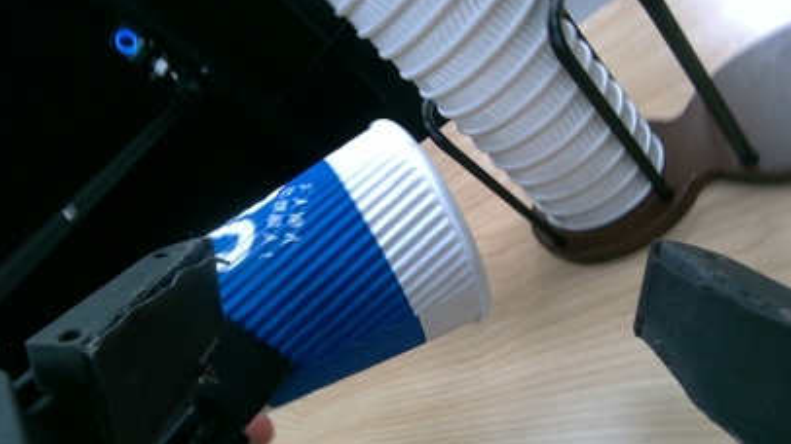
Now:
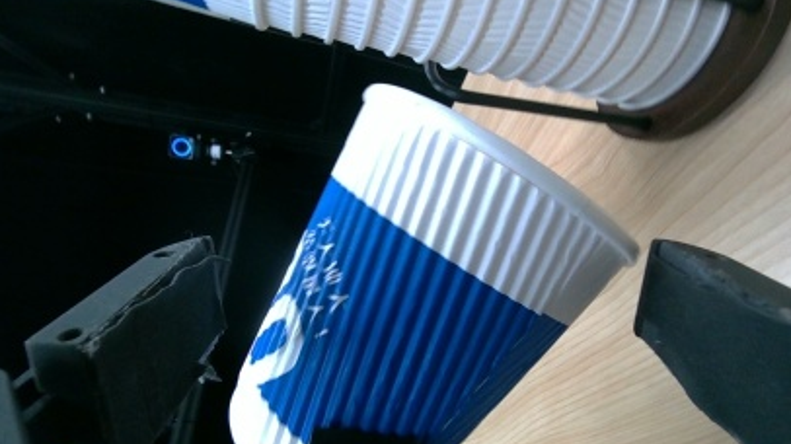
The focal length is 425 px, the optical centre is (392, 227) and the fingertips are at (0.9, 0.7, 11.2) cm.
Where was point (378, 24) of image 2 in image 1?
[414, 48]
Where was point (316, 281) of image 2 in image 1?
[280, 219]
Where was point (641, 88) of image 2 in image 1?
[570, 212]
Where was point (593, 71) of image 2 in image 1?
[544, 180]
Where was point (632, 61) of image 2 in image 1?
[575, 188]
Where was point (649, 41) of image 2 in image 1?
[595, 180]
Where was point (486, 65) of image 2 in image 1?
[474, 129]
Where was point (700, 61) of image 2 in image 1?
[617, 214]
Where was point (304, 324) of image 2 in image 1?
[255, 244]
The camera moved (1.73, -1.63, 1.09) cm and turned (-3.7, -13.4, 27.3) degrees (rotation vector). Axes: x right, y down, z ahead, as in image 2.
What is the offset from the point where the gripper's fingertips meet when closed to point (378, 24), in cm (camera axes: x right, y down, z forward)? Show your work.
Match in image 1: (414, 48)
Lens distortion: small
With the camera's turn undone = (414, 48) rotated by (3.7, 13.4, -27.3) degrees = (418, -1)
Disparity in x = 418 - 378 = 40 px
Pixels from centre = 418 - 392 = 26 px
Depth = (focal length × move right - pixels from centre × move ahead) / disparity = (425 × 1.73 - 26 × 1.09) / 40 = (735.25 - 28.34) / 40 = 706.91 / 40 = 17.7 cm
Right of the camera = (x - centre x) × depth / focal length = (378 - 392) × 17.7 / 425 = -0.6 cm
Down from the camera = (y - centre y) × depth / focal length = (24 - 227) × 17.7 / 425 = -8.5 cm
Offset = (right, down, depth) - fingertips = (-0.6, -8.5, 17.7) - (0.9, 0.7, 11.2) = (-1.5, -9.2, 6.5) cm
Between the fingers? no
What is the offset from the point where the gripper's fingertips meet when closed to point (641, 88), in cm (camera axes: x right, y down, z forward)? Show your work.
Match in image 1: (570, 212)
Lens distortion: small
With the camera's turn undone = (570, 212) rotated by (3.7, 13.4, -27.3) degrees = (662, 64)
Disparity in y = 64 - 88 = -24 px
Pixels from centre = 64 - 227 = -163 px
Depth = (focal length × move down - pixels from centre × move ahead) / disparity = (425 × (-1.63) - (-163) × 1.09) / (-24) = (-692.75 - (-177.67)) / (-24) = -515.08 / (-24) = 21.5 cm
Right of the camera ≈ 12.8 cm
Down from the camera ≈ -7.1 cm
Offset = (right, down, depth) - fingertips = (12.8, -7.1, 21.5) - (0.9, 0.7, 11.2) = (11.9, -7.8, 10.3) cm
Between the fingers? no
